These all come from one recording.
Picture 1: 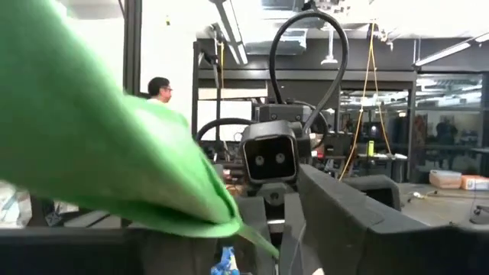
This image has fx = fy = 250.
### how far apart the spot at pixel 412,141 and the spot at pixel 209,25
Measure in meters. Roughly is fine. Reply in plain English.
Looks like 4.3m.

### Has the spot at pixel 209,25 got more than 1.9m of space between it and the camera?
Yes.

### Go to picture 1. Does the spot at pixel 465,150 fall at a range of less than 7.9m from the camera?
Yes.

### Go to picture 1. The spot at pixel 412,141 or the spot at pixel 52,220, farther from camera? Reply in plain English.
The spot at pixel 412,141.

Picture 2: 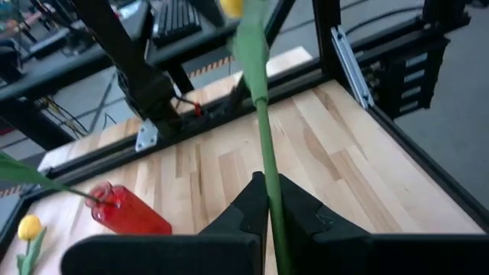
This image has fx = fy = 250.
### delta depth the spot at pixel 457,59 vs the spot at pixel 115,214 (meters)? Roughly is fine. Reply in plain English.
The spot at pixel 457,59 sits 1.3m further back.

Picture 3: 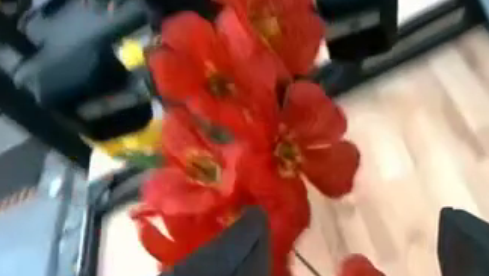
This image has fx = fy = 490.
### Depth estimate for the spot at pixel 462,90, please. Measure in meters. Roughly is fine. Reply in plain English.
Somewhere near 0.7m.

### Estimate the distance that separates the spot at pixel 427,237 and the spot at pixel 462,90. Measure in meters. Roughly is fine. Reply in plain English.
Straight line: 0.2m.

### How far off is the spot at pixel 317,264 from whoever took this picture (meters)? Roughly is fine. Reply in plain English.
I'd estimate 0.6m.

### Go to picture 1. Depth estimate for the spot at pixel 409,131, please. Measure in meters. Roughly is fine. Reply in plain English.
About 4.7m from the camera.

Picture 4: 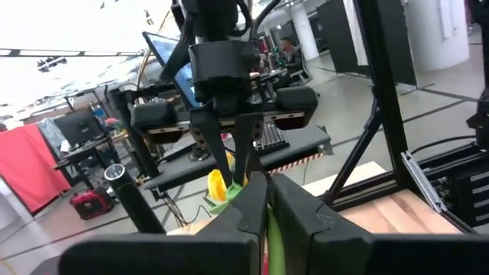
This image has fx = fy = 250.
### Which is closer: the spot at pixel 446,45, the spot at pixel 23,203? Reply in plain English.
Looks like the spot at pixel 446,45.

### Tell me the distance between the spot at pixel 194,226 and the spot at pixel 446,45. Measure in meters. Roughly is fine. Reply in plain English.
About 4.2m apart.

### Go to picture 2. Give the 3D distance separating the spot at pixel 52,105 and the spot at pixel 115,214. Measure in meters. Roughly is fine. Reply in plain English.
It's about 0.8m.

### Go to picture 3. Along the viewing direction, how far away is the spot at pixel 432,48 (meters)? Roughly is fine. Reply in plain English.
Close to 0.7m.

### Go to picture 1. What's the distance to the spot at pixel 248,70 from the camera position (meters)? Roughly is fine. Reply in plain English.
The spot at pixel 248,70 sits about 5.0m away.

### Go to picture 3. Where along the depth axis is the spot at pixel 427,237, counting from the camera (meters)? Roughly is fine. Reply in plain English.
It's about 0.6m away.

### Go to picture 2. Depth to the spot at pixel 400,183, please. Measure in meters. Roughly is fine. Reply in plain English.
Somewhere near 0.3m.

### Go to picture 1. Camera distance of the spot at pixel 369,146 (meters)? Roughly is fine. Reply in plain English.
That's 4.1m.

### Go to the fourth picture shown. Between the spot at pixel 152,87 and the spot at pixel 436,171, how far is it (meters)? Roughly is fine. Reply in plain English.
roughly 1.1m

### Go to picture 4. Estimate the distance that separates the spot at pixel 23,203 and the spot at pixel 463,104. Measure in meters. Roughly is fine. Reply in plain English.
Just about 6.9m.

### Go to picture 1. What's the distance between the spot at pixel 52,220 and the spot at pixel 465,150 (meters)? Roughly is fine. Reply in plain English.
About 6.0m.

